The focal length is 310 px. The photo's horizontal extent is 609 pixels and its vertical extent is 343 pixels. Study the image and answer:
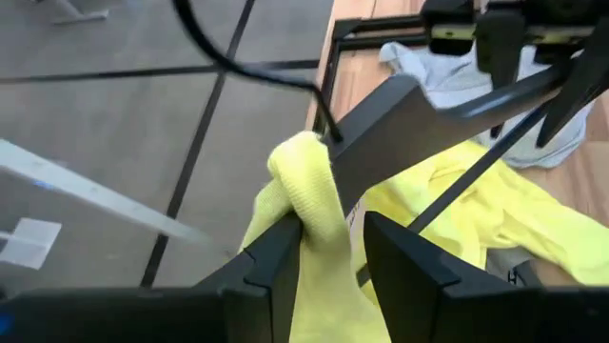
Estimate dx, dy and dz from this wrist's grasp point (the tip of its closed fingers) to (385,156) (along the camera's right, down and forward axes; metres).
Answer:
(0.025, -0.027, 0.028)

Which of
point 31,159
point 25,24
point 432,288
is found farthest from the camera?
point 25,24

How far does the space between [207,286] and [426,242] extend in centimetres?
5.4

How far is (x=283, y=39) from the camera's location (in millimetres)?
2009

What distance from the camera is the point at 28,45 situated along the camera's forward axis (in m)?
2.910

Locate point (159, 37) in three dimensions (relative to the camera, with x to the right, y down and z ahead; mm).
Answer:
(-1156, -1071, 2397)

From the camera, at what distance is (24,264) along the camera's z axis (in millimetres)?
1729

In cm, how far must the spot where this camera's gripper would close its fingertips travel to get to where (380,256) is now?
2.4

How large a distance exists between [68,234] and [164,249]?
2.251 feet

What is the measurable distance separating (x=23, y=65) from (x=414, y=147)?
3.816 metres

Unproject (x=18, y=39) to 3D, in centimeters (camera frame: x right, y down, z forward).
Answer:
(-284.0, -132.7, 301.3)

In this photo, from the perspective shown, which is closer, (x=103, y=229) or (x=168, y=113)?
(x=103, y=229)

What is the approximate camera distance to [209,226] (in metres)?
1.526

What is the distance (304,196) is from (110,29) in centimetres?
333.4

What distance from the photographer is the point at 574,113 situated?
7.44 inches

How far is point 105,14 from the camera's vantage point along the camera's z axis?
2779mm

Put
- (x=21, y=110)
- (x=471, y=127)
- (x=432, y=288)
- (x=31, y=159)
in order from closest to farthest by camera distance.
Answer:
(x=432, y=288) < (x=471, y=127) < (x=31, y=159) < (x=21, y=110)

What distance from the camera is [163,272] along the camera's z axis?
1.475 metres

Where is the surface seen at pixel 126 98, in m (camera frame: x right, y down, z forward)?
(-1.276, -0.534, 2.159)

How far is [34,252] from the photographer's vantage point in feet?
5.741

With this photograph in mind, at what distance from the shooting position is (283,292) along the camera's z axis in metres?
0.070

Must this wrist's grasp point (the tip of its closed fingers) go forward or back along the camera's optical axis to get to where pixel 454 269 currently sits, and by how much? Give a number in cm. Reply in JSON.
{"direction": "back", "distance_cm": 4.5}

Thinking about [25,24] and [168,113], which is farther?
[25,24]

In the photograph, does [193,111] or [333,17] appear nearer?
[333,17]

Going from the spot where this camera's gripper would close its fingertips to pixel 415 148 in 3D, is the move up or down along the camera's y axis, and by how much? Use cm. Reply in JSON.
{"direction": "up", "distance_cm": 3.1}

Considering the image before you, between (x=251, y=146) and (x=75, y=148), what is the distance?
4.341ft

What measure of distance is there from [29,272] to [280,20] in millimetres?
2133
